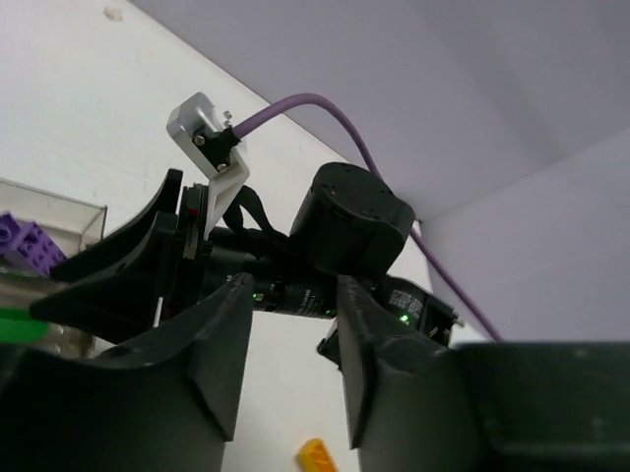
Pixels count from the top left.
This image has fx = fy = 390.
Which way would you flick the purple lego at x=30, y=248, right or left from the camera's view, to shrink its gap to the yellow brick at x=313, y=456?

right

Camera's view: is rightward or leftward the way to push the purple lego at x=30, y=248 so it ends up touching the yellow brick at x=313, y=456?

rightward

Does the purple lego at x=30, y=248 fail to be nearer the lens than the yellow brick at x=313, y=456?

no

